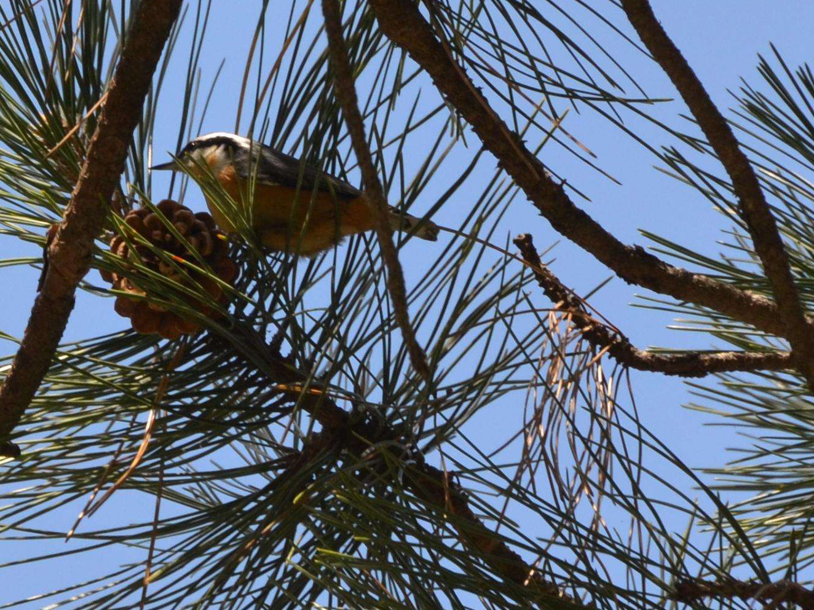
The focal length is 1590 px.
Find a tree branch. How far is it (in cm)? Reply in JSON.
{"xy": [415, 467], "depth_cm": 54.0}
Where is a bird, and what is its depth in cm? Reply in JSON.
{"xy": [281, 196], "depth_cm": 68.8}
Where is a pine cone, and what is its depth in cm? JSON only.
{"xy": [171, 265], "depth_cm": 54.8}
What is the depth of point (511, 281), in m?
0.556
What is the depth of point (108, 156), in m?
0.486
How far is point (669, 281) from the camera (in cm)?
51.8
